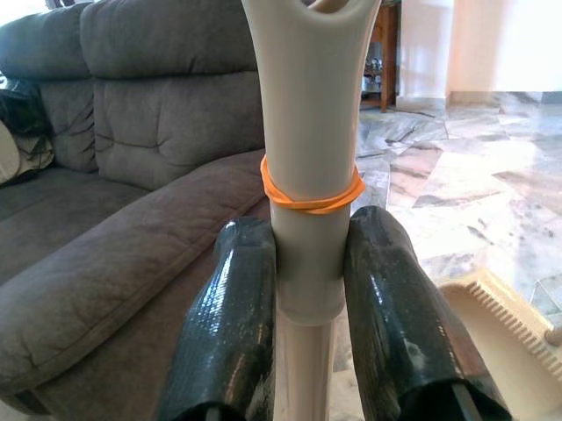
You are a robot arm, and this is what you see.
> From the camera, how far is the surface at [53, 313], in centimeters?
Approx. 49.7 centimeters
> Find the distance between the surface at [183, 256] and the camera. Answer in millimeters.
Approx. 638 millimeters
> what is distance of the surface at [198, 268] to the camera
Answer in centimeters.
Approx. 67.6 centimeters
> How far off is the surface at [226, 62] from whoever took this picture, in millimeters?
Approx. 824 millimeters
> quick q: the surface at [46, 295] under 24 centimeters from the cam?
No
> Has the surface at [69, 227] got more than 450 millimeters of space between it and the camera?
Yes
